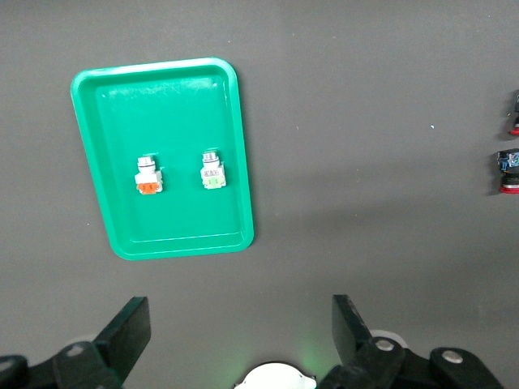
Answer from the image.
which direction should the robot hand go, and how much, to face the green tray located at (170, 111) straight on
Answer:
14.5 cm to the left, 17.6 cm up
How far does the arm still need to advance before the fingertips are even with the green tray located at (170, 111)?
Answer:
approx. 38.2 cm
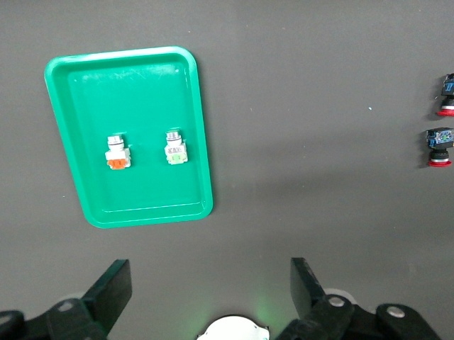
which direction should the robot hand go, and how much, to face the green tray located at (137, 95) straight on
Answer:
16.2 cm to the left, 17.7 cm up
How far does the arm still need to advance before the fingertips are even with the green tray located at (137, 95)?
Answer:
approx. 36.7 cm
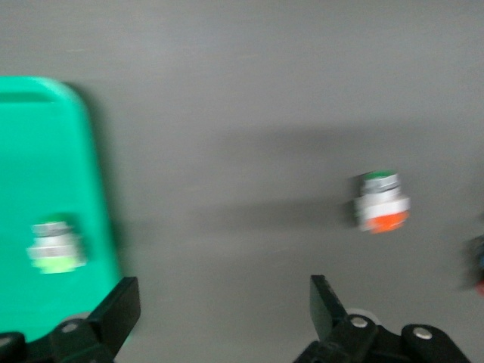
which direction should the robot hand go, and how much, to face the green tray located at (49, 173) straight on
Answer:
20.6 cm to the left, 6.0 cm up
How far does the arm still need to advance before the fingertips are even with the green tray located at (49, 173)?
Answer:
approx. 16.4 cm
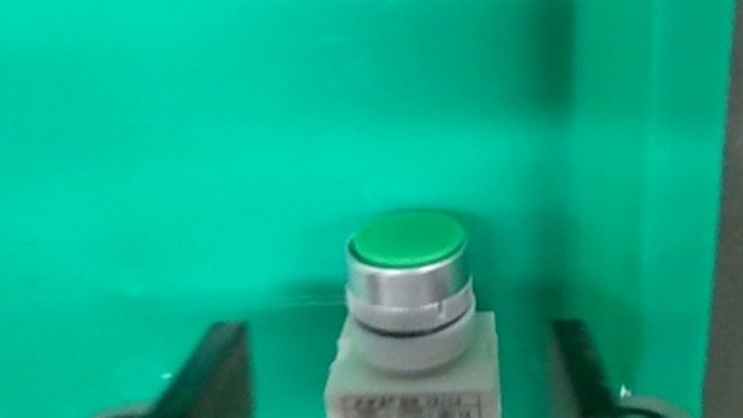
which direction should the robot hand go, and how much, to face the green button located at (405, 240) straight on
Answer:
0.1 cm to the right, 3.2 cm up
